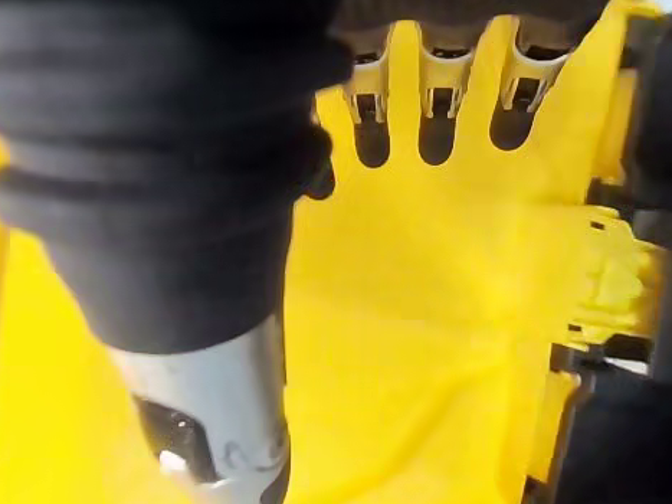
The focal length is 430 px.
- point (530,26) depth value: 0.084 metres
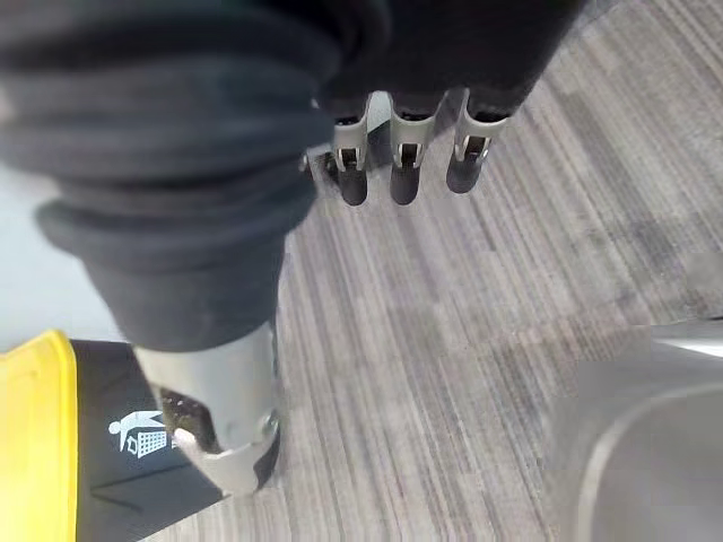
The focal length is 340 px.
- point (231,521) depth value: 0.801 metres
